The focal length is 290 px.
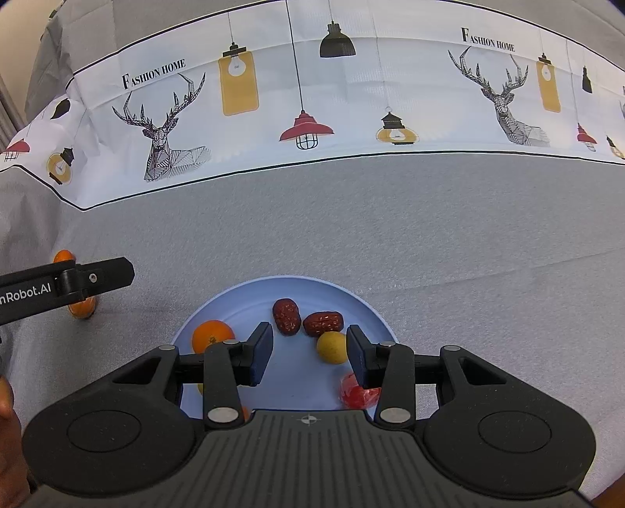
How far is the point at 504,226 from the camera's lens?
0.954 feet

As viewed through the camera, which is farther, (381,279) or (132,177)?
(132,177)

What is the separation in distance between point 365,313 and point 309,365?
2.47 inches

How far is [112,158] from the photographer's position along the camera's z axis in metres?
0.448

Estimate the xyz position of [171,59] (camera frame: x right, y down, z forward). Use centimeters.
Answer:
(-24.2, -35.5, 37.9)

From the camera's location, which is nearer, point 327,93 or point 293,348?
point 293,348

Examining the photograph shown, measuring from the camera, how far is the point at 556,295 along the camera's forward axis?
0.230 metres

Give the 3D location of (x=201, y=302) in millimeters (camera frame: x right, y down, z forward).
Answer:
(-110, 41, 280)

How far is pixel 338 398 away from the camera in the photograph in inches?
8.31

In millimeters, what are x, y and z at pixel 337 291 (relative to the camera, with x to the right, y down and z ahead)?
(23, 24, 242)

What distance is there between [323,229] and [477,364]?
9.95 inches

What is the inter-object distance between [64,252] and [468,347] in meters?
0.515

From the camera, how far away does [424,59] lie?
1.244 feet

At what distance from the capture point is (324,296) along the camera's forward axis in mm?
248

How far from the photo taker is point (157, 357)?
0.081m

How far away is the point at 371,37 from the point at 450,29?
15.3 cm

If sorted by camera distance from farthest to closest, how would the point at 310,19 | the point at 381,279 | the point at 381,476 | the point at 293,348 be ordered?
the point at 310,19 > the point at 381,279 > the point at 293,348 > the point at 381,476

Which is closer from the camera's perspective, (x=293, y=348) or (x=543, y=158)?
(x=293, y=348)

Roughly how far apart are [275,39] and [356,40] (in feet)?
0.426

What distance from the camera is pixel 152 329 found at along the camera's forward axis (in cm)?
26.6

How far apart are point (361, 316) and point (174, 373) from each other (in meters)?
0.176

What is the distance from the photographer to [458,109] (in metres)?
0.404

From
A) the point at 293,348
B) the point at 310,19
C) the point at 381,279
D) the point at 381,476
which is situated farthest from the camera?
the point at 310,19
